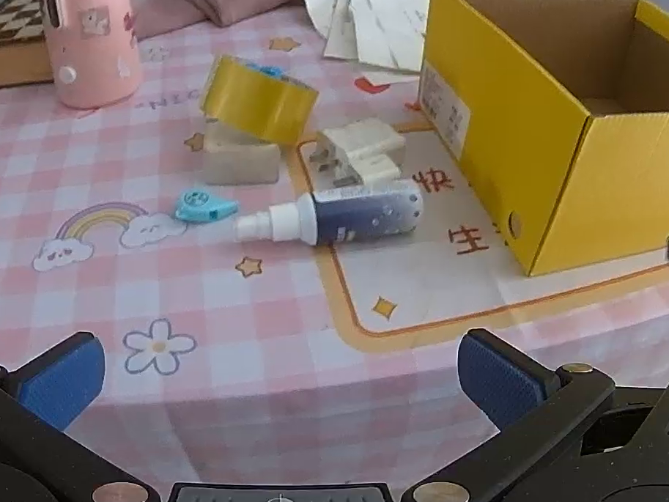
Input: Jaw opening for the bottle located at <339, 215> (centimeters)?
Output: 3.2 cm
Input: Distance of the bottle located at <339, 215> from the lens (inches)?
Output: 12.9 in
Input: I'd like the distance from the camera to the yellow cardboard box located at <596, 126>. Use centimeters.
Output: 24.2 cm
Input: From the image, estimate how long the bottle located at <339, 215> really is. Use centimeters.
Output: 11.7 cm
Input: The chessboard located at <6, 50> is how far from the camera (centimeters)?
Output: 50.3 cm
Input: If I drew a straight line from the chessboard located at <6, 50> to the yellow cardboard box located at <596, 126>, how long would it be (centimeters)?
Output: 53.0 cm
